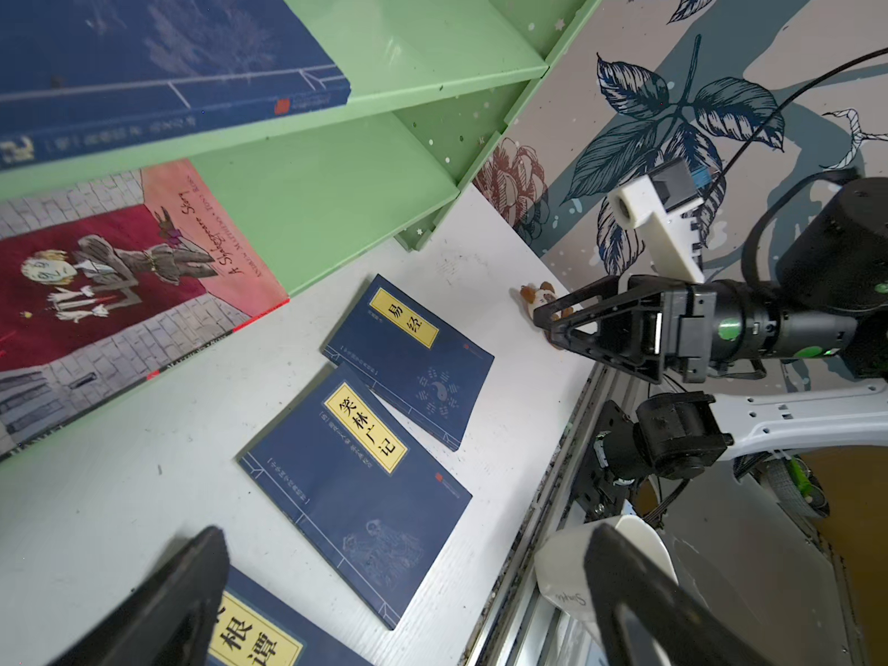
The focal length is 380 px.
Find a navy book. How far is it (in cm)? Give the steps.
Pixel: (369, 496)
Endpoints: (289, 413), (432, 564)
Span in pixels = √((432 − 289)² + (564 − 413)²) = 208 px
Real span ≈ 18.5 cm
Depth = focal length × real span / span in pixels = 380 × 18.5 / 208 = 33.8 cm
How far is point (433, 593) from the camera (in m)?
0.350
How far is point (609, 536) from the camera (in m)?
0.086
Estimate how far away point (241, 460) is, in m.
0.321
